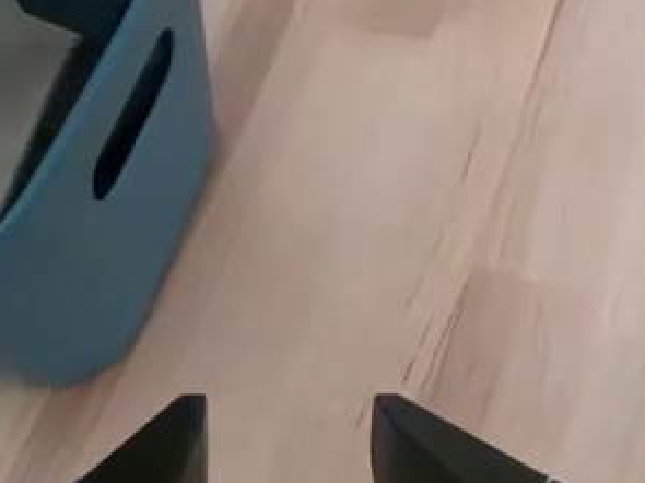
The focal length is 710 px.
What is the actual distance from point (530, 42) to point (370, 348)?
0.16 meters

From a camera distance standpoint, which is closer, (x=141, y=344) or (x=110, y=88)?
(x=110, y=88)

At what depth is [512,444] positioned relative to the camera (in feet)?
0.81

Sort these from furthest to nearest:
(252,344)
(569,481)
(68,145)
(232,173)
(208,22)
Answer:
1. (208,22)
2. (232,173)
3. (252,344)
4. (569,481)
5. (68,145)

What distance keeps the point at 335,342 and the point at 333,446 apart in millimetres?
40

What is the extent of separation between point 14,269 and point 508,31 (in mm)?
243

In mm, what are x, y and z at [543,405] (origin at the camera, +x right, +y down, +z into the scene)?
(76, 58, 254)

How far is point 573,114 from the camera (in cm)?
31.1

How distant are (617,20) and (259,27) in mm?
158

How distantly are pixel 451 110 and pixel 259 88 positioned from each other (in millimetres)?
87

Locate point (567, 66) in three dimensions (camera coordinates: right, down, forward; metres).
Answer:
(0.102, -0.073, 0.323)

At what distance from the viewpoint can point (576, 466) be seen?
0.799ft

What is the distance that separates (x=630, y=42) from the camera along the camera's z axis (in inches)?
12.82

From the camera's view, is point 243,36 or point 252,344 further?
point 243,36

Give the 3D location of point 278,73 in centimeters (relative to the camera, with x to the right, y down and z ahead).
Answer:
(-2.2, -7.7, 33.7)

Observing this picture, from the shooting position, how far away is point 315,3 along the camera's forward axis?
0.35m

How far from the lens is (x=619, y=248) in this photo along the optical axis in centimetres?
28.1

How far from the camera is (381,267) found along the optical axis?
11.22 inches

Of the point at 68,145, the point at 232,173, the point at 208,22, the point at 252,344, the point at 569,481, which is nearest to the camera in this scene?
the point at 68,145

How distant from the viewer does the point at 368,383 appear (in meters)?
0.26

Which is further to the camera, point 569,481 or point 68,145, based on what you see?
point 569,481

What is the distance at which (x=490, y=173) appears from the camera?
301mm
